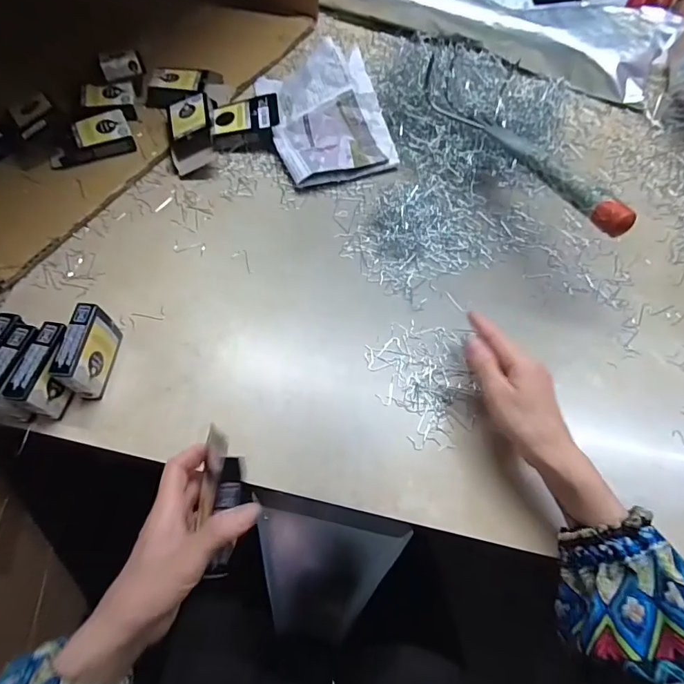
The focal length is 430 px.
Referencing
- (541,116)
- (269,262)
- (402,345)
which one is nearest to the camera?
(402,345)

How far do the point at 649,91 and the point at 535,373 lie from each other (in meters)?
0.601

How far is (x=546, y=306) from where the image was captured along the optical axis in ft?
1.603

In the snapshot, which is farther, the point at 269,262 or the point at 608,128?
the point at 608,128

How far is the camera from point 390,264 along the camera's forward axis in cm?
50.1

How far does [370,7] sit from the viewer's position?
0.712m

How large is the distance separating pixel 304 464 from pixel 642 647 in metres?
0.273

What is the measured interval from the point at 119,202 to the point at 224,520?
41.6 cm

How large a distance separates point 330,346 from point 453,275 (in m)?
0.169

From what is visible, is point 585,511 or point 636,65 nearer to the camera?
point 585,511

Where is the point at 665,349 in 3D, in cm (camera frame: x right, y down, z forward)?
(35.2, 1.0, 46.8)

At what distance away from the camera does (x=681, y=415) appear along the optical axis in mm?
432

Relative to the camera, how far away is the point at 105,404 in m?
0.412

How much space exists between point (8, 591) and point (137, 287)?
0.341 meters

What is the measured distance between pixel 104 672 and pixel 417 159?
59.3 centimetres

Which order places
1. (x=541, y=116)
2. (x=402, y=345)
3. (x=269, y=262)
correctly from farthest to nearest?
(x=541, y=116) > (x=269, y=262) > (x=402, y=345)

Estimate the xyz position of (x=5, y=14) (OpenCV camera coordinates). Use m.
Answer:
(-0.429, -0.414, 0.583)

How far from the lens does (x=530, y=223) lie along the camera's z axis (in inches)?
21.47

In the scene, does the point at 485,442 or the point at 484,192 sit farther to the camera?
the point at 484,192

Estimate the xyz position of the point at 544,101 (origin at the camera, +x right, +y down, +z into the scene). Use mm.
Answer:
(250, -294, 551)

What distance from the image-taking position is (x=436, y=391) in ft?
1.411

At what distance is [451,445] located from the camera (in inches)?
15.86

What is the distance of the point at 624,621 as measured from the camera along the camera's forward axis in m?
0.276
